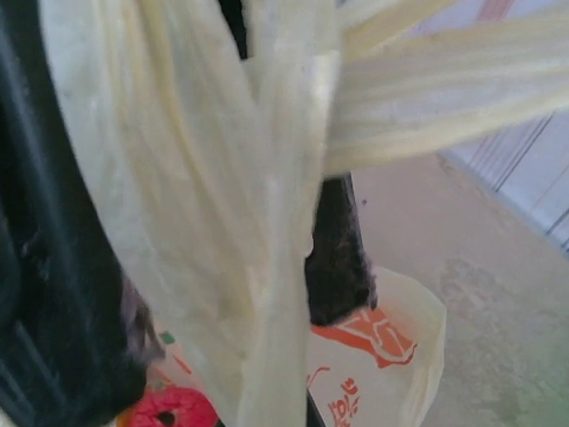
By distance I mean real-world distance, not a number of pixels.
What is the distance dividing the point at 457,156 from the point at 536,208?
0.439 feet

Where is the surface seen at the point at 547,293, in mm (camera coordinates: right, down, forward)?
(289, 89, 520)

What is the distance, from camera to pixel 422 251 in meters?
0.527

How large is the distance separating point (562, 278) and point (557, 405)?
17.3 cm

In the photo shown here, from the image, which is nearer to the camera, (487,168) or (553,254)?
(553,254)

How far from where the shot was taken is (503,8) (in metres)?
0.606

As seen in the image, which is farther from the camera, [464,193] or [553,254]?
[464,193]

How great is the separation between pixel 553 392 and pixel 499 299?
10.2 centimetres

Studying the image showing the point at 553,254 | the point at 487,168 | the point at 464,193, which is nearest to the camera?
the point at 553,254

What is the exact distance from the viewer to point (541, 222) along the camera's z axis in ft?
2.055

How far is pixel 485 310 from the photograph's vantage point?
48.4cm

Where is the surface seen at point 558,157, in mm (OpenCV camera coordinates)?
(340, -69, 591)

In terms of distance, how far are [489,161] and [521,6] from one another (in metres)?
0.199

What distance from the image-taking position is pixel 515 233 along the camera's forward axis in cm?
58.5

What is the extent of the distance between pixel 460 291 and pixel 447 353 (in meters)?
0.083

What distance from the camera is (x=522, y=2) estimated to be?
586mm

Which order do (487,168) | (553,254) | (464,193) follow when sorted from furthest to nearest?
(487,168) → (464,193) → (553,254)

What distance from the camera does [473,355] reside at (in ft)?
1.446

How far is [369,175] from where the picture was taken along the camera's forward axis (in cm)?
61.0

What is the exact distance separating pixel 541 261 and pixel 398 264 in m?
0.187

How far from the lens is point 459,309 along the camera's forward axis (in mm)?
478

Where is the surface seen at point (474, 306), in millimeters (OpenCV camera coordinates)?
(196, 97, 485)
